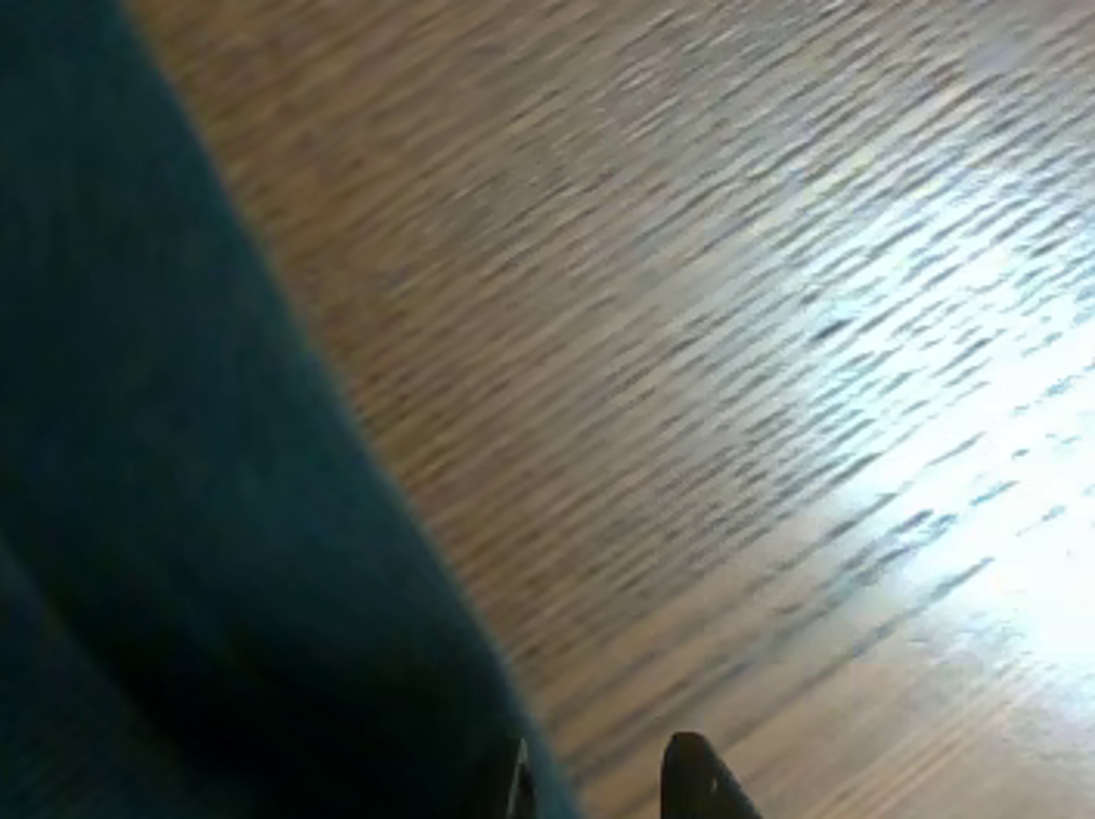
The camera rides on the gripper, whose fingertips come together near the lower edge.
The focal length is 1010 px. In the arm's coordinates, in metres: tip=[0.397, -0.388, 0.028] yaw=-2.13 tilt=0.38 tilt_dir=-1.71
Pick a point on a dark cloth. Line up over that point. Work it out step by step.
Dark cloth: at (63, 696)
Where the gripper would land: (505, 618)
Offset right in the picture ≈ -0.051 m
Offset up in the picture ≈ -0.001 m
Picture right, in the arm's axes = (cos(yaw), sin(yaw)) = (cos(-2.13), sin(-2.13)) = (-0.531, -0.848)
Picture up, in the arm's axes = (-sin(yaw), cos(yaw)) = (0.848, -0.531)
Move = offset right × picture right + offset up × picture up = -0.051 × (-0.531, -0.848) + (-0.001) × (0.848, -0.531) = (0.026, 0.044) m
Target = tip + move = (0.397, -0.388) + (0.026, 0.044) = (0.423, -0.344) m
Length of the move = √(0.026² + 0.044²) = 0.051 m
Already lined up (within 0.02 m)? 0.051 ≥ 0.02, so no
